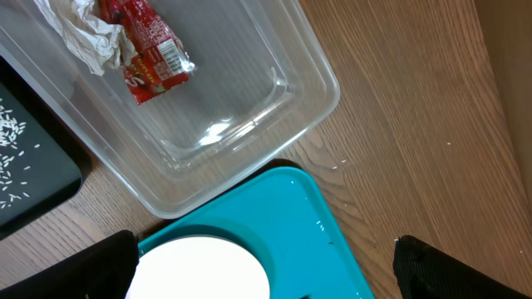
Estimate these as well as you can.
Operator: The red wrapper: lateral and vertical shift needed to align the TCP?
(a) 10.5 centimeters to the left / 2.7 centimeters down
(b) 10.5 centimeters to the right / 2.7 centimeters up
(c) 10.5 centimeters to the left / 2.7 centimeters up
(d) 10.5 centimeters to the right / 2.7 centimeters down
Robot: c
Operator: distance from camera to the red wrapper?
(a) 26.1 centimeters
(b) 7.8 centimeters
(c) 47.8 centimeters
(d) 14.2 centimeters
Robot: a
